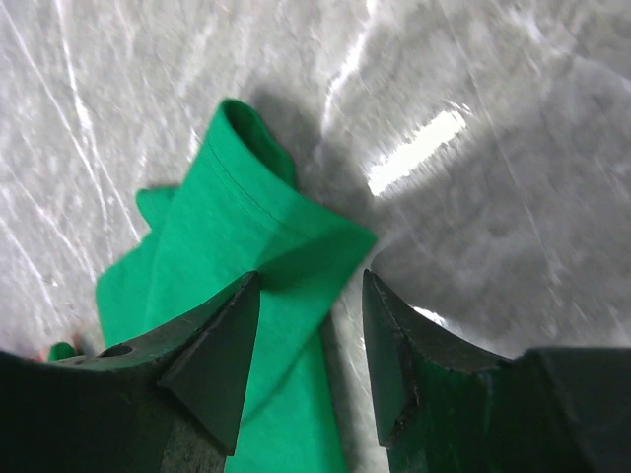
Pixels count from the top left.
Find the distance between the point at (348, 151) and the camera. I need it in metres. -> 0.135
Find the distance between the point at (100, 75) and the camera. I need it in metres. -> 0.208
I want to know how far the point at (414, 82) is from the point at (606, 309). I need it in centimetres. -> 8.4
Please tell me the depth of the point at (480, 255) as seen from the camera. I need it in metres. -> 0.121
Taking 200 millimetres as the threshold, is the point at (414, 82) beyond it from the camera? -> No
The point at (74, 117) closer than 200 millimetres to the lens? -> No
